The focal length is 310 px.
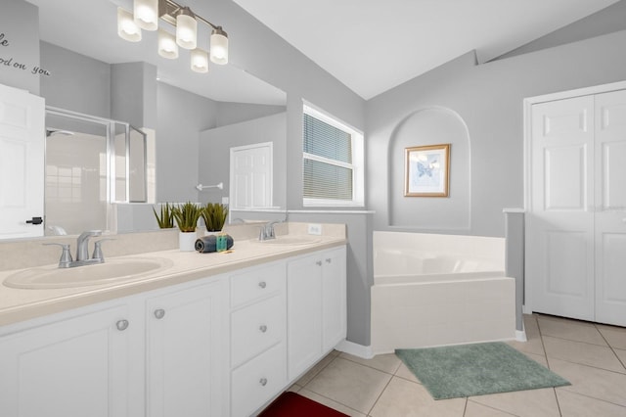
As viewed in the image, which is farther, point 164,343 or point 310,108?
point 310,108

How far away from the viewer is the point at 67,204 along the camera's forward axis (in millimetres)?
1246

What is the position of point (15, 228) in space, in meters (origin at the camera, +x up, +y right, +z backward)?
(-0.07, -1.08, -1.12)

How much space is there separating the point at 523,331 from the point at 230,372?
7.47ft

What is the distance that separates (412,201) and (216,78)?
2716 mm

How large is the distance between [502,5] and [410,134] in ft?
4.87

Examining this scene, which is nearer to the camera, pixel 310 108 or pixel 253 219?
pixel 253 219

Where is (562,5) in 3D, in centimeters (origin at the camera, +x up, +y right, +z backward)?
(189, 233, -288)

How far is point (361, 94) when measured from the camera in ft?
12.9

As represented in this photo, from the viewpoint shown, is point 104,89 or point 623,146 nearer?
point 104,89

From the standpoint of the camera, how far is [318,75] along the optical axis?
3.10 meters

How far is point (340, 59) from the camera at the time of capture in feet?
10.2

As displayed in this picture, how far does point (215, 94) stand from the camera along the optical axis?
1960 millimetres

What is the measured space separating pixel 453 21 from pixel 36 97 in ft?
10.3

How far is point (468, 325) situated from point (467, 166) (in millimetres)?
1902

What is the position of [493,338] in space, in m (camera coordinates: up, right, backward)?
(-0.99, 1.37, -2.35)

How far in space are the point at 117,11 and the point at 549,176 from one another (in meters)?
3.62

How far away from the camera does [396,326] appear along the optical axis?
7.23 ft

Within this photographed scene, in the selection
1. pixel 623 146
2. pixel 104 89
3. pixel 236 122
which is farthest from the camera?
pixel 623 146

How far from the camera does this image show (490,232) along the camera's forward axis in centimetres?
330

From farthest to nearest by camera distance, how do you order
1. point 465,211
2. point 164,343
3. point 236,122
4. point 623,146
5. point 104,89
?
point 465,211, point 623,146, point 236,122, point 104,89, point 164,343

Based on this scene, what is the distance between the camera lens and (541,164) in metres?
3.03

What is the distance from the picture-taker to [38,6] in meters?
1.19
